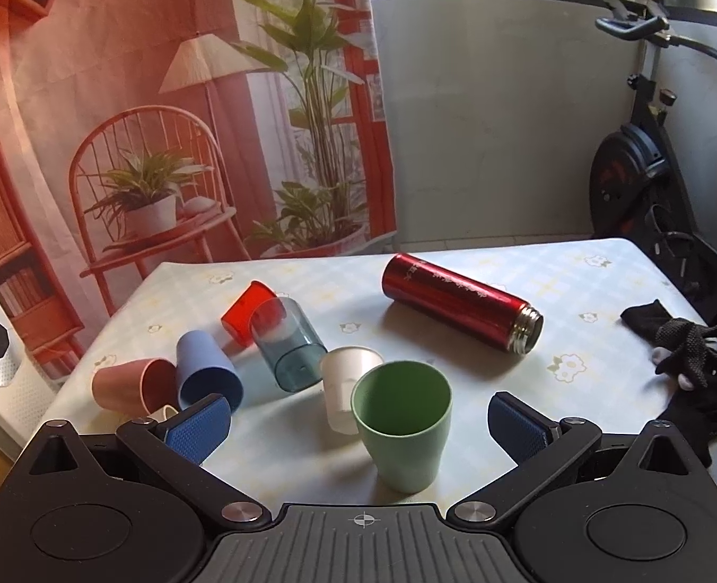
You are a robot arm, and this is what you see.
Find the exercise bike. Give the pixel, then the depth in m. If something is missing from the image, reply 'n/a'. Answer: column 670, row 171, 0.792 m
Find the pink cup. Give the pixel, then the depth in m. If something is missing from the image, reply 'n/a'. Answer: column 134, row 389, 0.355 m
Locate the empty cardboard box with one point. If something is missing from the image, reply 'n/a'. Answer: n/a
Find a red flask. Give the pixel, then the depth in m. If something is missing from the image, reply 'n/a'. Answer: column 463, row 301, 0.425 m
What distance is the red cup from the camera at? If something is missing from the image, reply 'n/a'. Answer: about 0.464 m
